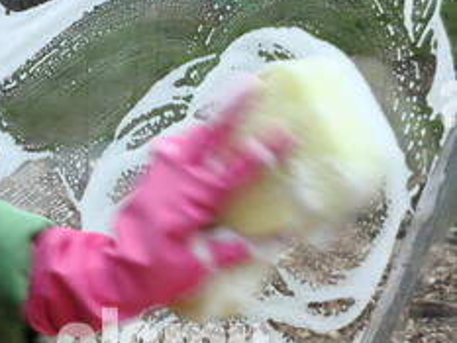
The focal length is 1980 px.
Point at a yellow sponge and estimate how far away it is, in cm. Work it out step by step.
Location: (316, 153)
Edge pixels: (285, 232), (340, 61)
Apparent span = sqrt((340 - 285)**2 + (232 - 61)**2) = 180 px
True span ~ 13.3 cm
Distance from the camera = focal length * true span / apparent span = 1980 * 13.3 / 180 = 146.3 cm
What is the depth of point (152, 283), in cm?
150.7
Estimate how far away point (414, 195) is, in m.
1.83
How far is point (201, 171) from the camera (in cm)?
146.8
